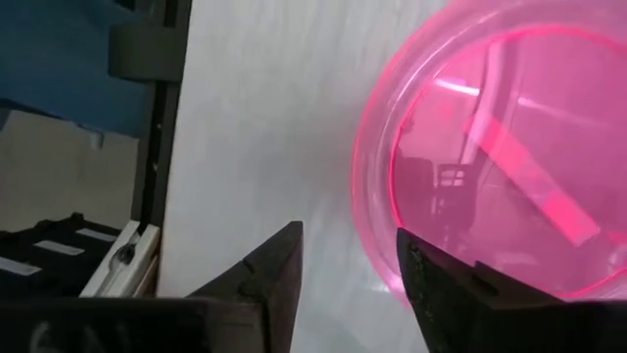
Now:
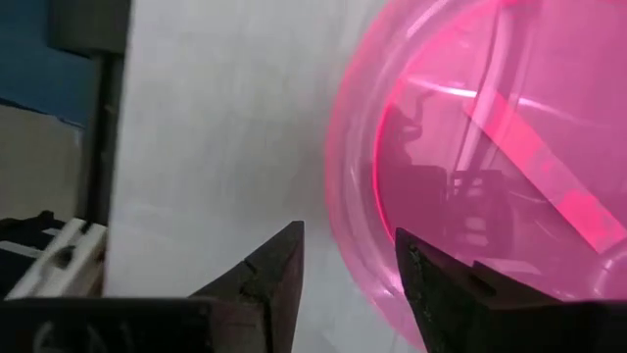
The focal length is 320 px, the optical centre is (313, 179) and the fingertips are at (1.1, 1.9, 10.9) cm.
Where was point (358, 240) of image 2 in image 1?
[376, 230]
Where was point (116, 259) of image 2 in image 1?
[169, 254]
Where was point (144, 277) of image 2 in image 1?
[193, 269]
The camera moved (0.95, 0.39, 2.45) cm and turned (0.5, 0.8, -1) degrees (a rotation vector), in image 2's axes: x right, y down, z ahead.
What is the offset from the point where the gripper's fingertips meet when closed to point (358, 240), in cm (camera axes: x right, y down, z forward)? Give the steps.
In image 1: (376, 230)
Lens distortion: small
Without the rotation = (376, 230) rotated by (-0.5, -0.8, 1) degrees = (371, 234)
Parallax in x = 371 - 358 = 13 px
Pixels from centre = 371 - 313 = 58 px
Depth = (focal length * move right - pixels from centre * move ahead) / parallax = (320 * 0.95 - 58 * 2.45) / 13 = (304 - 142.1) / 13 = 161.9 / 13 = 12.5 cm
Right of the camera = (x - centre x) * depth / focal length = (358 - 313) * 12.5 / 320 = 1.8 cm
Down from the camera = (y - centre y) * depth / focal length = (240 - 179) * 12.5 / 320 = 2.4 cm
Offset = (right, down, depth) - fingertips = (1.8, 2.4, 12.5) - (1.1, 1.9, 10.9) = (0.7, 0.5, 1.6) cm
Is that point where the fingertips would close? maybe
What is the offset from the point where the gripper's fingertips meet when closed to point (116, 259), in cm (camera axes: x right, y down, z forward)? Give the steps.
In image 1: (169, 254)
Lens distortion: small
Without the rotation = (169, 254) rotated by (-0.5, -0.8, 1) degrees = (162, 255)
Parallax in x = 162 - 116 = 46 px
Pixels from centre = 162 - 313 = -151 px
Depth = (focal length * move right - pixels from centre * move ahead) / parallax = (320 * 0.95 - (-151) * 2.45) / 46 = (304 - (-369.95)) / 46 = 673.95 / 46 = 14.7 cm
Right of the camera ~ -9.2 cm
Down from the camera ~ 3.7 cm
Offset = (right, down, depth) - fingertips = (-9.2, 3.7, 14.7) - (1.1, 1.9, 10.9) = (-10.3, 1.8, 3.8) cm
Is that point where the fingertips would close? no
